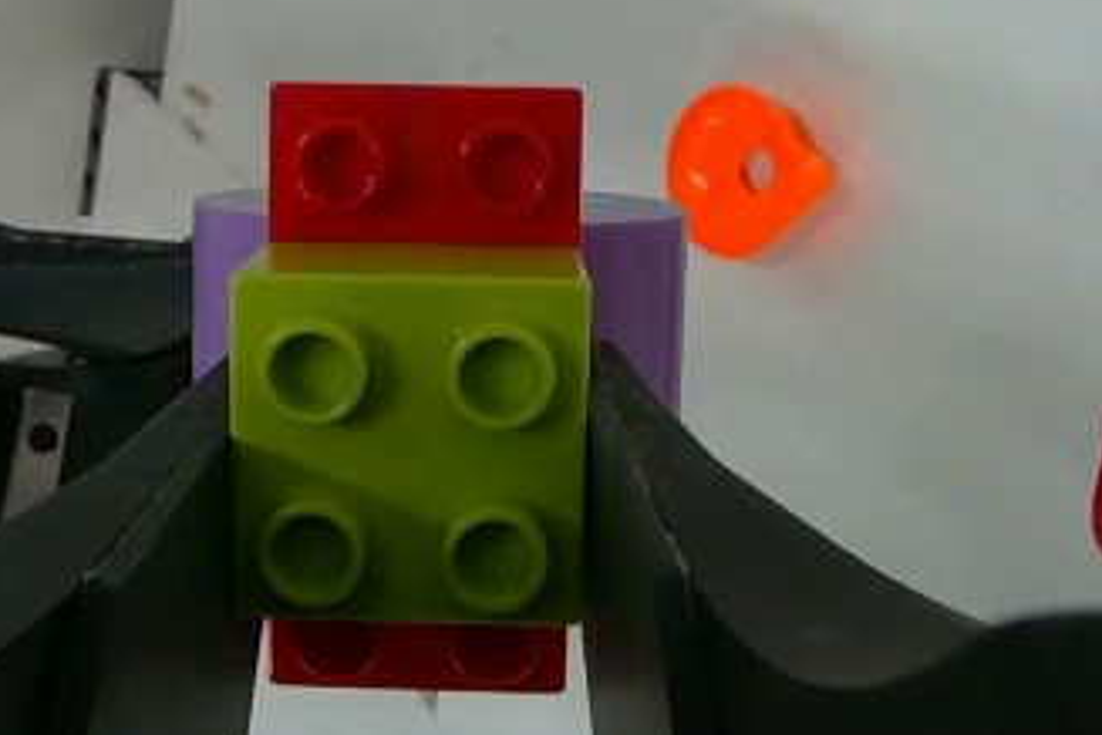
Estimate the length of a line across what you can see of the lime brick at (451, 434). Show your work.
True span: about 3.1 cm
Endpoints: (234, 434), (581, 434)
Apparent span = 581 - 234 = 347 px
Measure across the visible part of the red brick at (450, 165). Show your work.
True span: about 3.1 cm
Endpoints: (269, 162), (579, 168)
Apparent span = sqrt((579 - 269)^2 + (168 - 162)^2) = 310 px
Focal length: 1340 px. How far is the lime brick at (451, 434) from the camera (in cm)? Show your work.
Depth = focal length * true span / apparent span = 1340 * 3.1 / 347 = 12.0 cm
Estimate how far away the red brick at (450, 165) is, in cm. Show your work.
Depth = focal length * true span / apparent span = 1340 * 3.1 / 310 = 13.4 cm
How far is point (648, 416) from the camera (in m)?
0.117
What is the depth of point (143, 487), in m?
0.101
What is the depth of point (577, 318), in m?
0.117
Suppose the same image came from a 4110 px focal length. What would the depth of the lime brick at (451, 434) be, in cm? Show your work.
Depth = focal length * true span / apparent span = 4110 * 3.1 / 347 = 36.7 cm
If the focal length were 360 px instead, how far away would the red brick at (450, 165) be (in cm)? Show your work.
Depth = focal length * true span / apparent span = 360 * 3.1 / 310 = 3.6 cm
